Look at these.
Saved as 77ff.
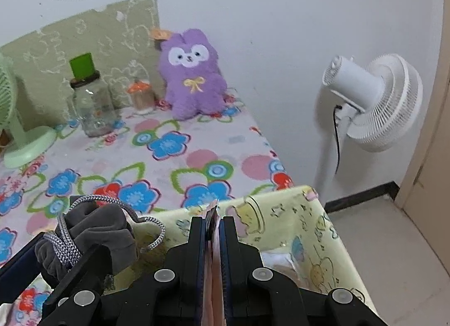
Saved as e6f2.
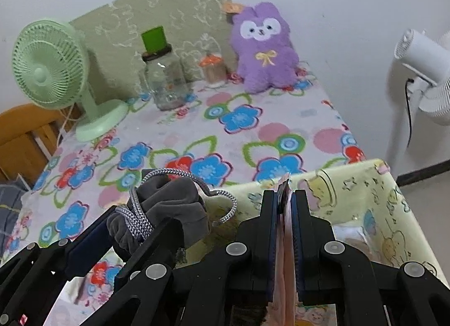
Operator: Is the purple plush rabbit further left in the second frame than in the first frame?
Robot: no
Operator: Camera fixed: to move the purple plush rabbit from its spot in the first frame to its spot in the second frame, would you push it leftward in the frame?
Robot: no
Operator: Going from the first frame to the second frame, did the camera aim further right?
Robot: no
